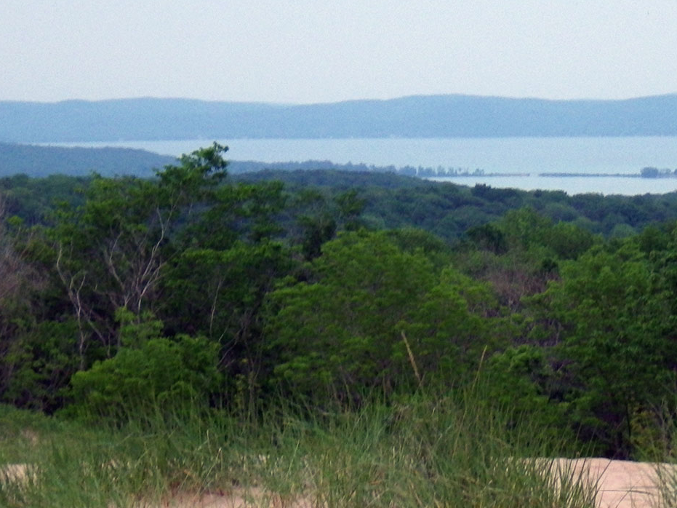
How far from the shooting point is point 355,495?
4.51 meters

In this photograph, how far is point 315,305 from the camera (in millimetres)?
29804

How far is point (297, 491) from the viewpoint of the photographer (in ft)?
16.6

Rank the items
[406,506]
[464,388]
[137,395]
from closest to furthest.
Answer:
[406,506] → [464,388] → [137,395]

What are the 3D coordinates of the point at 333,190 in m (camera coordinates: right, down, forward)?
(-0.34, -4.96, 77.63)

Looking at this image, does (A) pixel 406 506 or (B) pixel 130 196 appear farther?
(B) pixel 130 196

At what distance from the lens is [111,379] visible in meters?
27.3

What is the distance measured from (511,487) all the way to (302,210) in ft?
131

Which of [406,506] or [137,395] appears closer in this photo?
[406,506]

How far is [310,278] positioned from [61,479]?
3231 centimetres

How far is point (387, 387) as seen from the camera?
5.91 metres

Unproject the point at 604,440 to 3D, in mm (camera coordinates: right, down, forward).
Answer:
(7493, 5271, 27567)

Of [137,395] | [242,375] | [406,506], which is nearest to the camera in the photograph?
[406,506]

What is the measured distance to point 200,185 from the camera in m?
36.6

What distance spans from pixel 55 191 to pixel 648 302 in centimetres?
5173

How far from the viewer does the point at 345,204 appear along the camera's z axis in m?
41.8

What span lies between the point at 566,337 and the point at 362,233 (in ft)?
24.2

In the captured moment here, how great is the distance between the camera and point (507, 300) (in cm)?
3972

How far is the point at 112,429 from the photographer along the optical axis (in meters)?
6.53

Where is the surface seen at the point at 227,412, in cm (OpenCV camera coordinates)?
(-75, 109, 706)

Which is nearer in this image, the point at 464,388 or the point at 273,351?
the point at 464,388

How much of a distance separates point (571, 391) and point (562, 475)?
26.6 metres

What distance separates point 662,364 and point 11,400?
20871 millimetres
